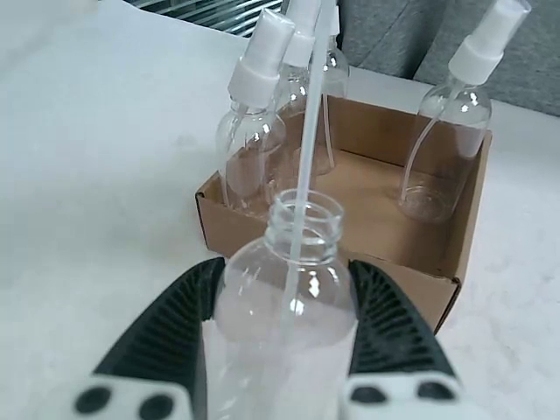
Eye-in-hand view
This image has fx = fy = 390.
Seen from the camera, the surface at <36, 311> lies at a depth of 24 centimeters.
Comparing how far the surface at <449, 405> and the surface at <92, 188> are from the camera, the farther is the surface at <92, 188>.
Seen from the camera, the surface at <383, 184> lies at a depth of 32 centimeters.
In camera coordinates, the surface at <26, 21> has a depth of 59 centimeters.
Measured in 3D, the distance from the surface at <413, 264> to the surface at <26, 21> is 66 centimeters.
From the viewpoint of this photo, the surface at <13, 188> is 32 centimeters away.
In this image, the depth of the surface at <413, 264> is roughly 26 centimeters.
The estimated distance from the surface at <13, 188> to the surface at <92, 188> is 6 centimeters.
